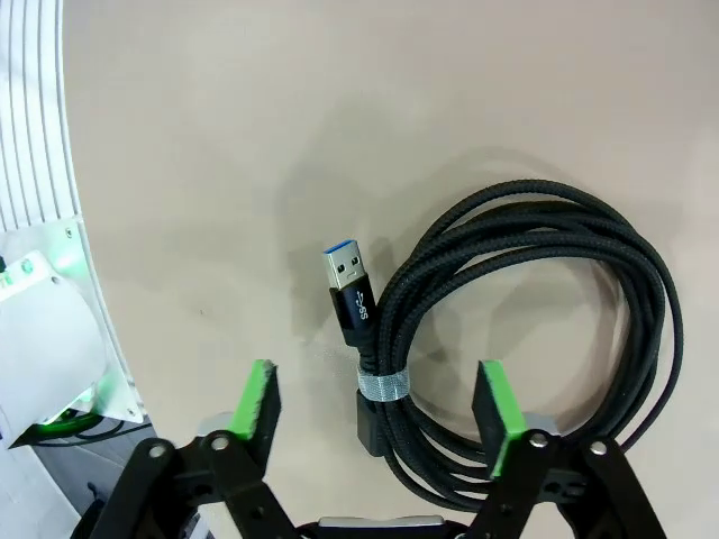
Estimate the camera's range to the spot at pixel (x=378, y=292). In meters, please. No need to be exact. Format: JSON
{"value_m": 0.15}

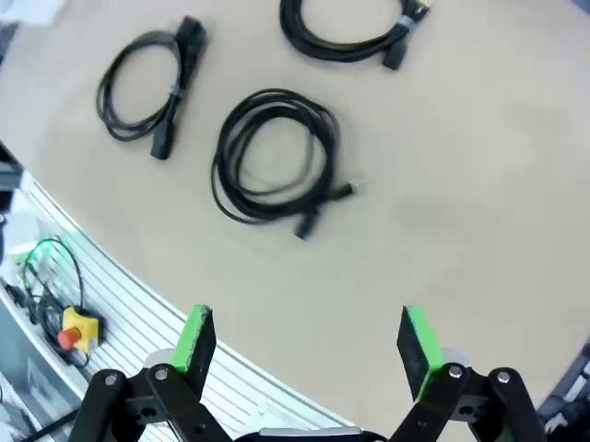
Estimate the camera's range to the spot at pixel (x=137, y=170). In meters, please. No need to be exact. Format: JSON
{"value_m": 0.39}

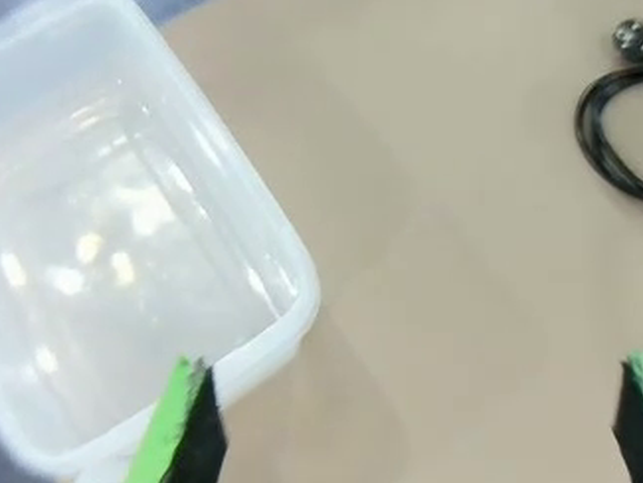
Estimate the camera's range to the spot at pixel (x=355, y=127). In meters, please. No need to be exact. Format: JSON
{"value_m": 0.58}

